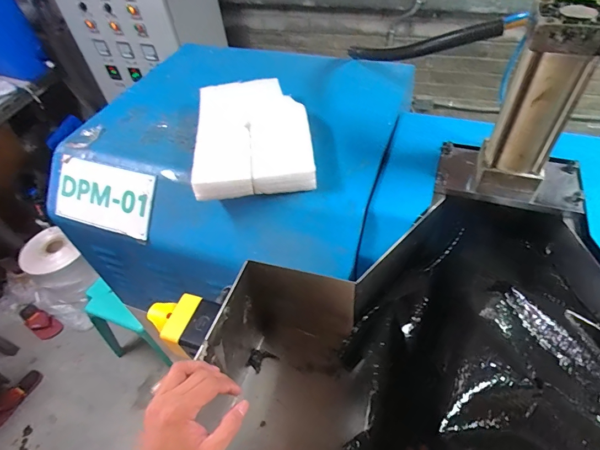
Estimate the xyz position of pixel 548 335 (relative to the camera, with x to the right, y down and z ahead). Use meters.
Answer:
(0.340, 0.150, 0.501)

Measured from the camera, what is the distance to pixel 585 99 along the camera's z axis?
5.538 feet

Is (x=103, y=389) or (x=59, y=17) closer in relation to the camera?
(x=103, y=389)

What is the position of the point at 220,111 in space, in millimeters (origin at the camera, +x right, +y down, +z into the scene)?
(-155, -222, 722)

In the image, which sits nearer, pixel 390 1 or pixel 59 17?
pixel 390 1

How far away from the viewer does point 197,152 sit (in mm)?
646

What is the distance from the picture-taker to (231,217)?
65.3 centimetres

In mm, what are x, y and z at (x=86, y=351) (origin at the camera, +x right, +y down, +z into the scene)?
(-1010, 597, 1765)

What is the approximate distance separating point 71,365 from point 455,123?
1886 mm

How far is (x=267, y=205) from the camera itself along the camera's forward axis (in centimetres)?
63.2

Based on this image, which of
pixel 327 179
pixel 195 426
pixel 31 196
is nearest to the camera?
pixel 195 426

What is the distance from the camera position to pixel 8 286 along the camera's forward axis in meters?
2.088

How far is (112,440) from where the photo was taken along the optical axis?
152.4cm

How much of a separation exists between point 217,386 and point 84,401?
152.7 cm

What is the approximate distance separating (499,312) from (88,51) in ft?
7.087

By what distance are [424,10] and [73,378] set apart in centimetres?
226.4

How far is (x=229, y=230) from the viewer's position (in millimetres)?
678

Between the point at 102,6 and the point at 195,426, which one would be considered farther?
the point at 102,6

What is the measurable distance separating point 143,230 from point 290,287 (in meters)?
0.306

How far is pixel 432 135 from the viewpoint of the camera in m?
0.735

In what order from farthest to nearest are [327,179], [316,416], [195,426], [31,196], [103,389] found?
[31,196] > [103,389] > [316,416] > [327,179] > [195,426]

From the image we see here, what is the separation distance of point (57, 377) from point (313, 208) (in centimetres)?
171.5

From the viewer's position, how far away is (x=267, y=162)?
61.8cm
